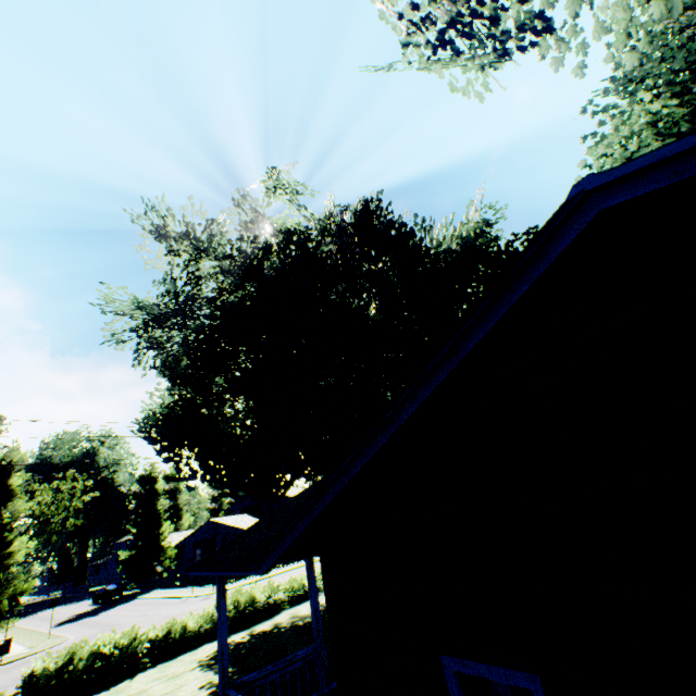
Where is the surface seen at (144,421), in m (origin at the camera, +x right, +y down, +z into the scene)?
(-12.74, 4.59, 21.75)

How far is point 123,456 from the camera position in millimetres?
74062

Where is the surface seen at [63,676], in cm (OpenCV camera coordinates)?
(-1034, 1196, 1265)

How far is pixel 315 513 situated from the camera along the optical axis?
4.62 meters

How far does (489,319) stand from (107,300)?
18.4 m

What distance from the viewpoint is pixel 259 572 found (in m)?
5.74

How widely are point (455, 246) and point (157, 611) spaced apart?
113 ft

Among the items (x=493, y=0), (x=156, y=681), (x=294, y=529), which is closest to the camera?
(x=294, y=529)

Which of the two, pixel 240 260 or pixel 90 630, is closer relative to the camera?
pixel 240 260

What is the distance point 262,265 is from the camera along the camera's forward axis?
18.7 meters

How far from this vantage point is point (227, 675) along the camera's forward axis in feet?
25.5

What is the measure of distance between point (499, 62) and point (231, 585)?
1563 inches

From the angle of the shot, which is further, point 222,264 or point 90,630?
point 90,630

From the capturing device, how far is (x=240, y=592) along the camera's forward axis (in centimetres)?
1841

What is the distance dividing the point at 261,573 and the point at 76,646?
14.4 m

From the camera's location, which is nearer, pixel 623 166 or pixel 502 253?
pixel 623 166

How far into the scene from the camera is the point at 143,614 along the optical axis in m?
26.8

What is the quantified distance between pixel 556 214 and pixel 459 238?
767 inches

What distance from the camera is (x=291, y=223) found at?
2127cm

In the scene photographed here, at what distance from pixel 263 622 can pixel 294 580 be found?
144 inches

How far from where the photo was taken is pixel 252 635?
15555 mm

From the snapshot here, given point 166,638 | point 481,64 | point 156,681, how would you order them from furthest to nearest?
point 166,638 > point 156,681 > point 481,64

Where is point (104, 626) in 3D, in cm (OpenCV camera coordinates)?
(-1755, 2014, 2512)
